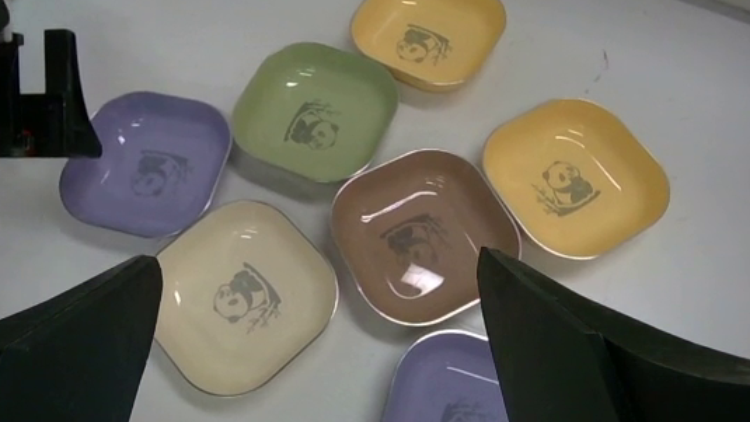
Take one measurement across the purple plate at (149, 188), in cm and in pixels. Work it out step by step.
Actual size ≈ 13.6 cm
Opposite edges: (123, 230), (167, 96)
Apparent size = √((167 - 123)² + (230 - 96)²) = 141 px
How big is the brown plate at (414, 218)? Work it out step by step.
Actual size ≈ 14.2 cm
Opposite edges: (389, 161), (463, 309)
Apparent size = √((463 - 389)² + (309 - 161)²) = 165 px
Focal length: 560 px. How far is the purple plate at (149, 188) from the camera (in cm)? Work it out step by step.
Distance = focal length × actual size / apparent size = 560 × 13.6 / 141 = 54.0 cm
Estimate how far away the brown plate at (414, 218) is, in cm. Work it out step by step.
Distance = focal length × actual size / apparent size = 560 × 14.2 / 165 = 48.2 cm
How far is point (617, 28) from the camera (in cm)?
59.4
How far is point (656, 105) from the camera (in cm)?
54.8
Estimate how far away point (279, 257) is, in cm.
48.8
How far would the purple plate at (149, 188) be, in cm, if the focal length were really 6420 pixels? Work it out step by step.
Distance = focal length × actual size / apparent size = 6420 × 13.6 / 141 = 619.2 cm
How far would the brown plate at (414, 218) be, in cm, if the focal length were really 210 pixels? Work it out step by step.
Distance = focal length × actual size / apparent size = 210 × 14.2 / 165 = 18.1 cm
